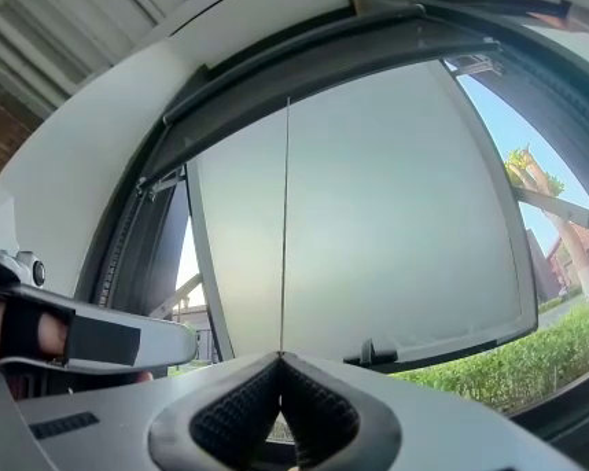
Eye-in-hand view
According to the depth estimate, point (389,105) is 45.9 centimetres from the camera.
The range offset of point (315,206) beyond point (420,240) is 8.4 centimetres.
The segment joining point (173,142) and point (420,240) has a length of 71.7 centimetres.
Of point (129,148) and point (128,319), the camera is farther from point (129,148).
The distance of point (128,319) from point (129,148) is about 63.4 centimetres.
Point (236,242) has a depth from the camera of 54.7 centimetres.
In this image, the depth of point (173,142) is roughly 55.2 centimetres.
